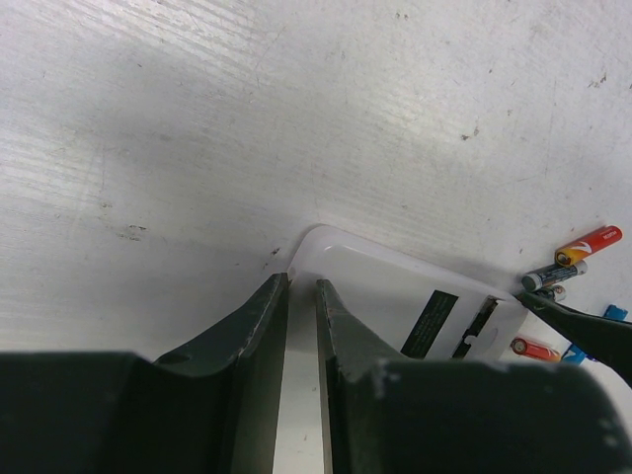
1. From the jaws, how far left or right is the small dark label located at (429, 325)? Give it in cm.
Right by 5.9 cm.
